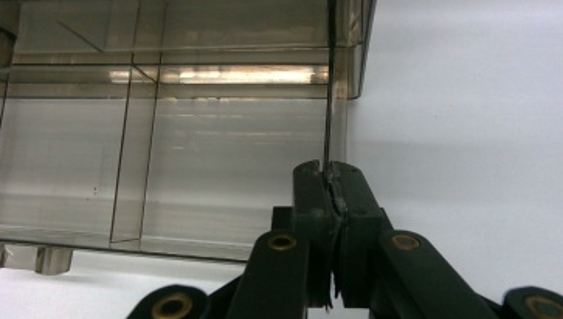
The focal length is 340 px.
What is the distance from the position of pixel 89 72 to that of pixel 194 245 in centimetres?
8.7

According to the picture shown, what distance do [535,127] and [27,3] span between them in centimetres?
16.0

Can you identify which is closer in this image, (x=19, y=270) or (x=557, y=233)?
(x=557, y=233)

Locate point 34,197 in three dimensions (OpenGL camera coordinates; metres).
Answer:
(-0.107, -0.017, -0.150)

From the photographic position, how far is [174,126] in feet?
0.468

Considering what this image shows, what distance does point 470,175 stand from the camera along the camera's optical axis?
0.395 ft

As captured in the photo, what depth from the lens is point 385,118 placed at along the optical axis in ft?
0.422

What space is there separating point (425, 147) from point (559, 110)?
49mm

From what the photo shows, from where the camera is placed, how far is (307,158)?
13.0cm

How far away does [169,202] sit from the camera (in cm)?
13.9

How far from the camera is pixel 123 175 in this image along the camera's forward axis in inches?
5.66

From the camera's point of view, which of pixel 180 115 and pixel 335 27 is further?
pixel 180 115

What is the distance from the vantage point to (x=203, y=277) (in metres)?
0.128

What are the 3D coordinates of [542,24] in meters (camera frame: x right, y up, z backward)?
(0.098, 0.051, -0.124)

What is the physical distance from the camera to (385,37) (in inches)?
5.23

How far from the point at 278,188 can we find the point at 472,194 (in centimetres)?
7.2

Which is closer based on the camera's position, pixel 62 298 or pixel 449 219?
pixel 449 219

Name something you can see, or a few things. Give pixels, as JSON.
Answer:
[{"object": "clear side wall", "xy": [328, 99]}]
